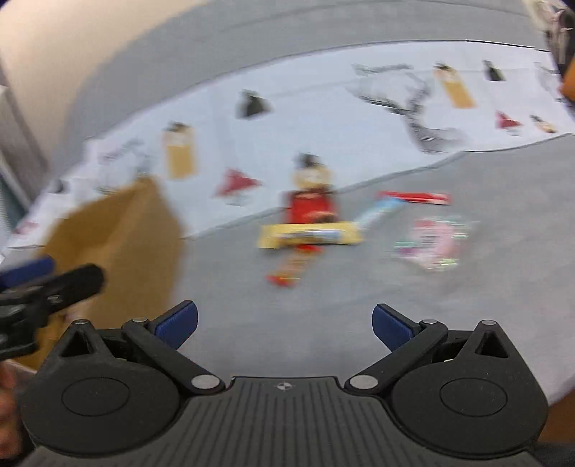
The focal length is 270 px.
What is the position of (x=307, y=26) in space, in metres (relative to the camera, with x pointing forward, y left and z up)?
(0.457, -0.042, 0.483)

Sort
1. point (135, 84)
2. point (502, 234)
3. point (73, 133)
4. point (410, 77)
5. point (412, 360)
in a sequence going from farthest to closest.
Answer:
point (73, 133) → point (135, 84) → point (410, 77) → point (502, 234) → point (412, 360)

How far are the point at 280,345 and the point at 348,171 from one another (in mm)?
311

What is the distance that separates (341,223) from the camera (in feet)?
1.16

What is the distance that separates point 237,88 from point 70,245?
49.2 cm

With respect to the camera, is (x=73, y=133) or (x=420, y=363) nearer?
(x=420, y=363)

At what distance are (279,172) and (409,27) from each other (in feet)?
1.62

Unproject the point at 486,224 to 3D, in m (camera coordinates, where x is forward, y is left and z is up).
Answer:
(0.289, -0.266, 0.024)

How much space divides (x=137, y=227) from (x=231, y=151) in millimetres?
240

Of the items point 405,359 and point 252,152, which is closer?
point 405,359

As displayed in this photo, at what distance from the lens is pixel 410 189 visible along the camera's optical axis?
38.4 cm

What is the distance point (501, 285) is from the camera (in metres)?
0.22

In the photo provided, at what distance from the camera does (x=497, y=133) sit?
407 millimetres

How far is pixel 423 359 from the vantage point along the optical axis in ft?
0.22

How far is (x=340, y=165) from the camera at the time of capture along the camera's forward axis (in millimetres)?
449

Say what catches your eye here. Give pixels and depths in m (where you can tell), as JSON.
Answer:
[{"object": "red-and-yellow candy", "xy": [289, 271], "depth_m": 0.336}, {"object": "thin red bar", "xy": [413, 197], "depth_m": 0.366}, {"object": "clear pink packet", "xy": [433, 243]}, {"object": "light blue stick", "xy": [376, 213], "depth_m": 0.368}, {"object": "red packet", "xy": [312, 208], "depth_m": 0.406}, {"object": "open cardboard box", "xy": [119, 237], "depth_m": 0.283}]

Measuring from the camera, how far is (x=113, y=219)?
17.27 inches

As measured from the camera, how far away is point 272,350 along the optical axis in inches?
10.22
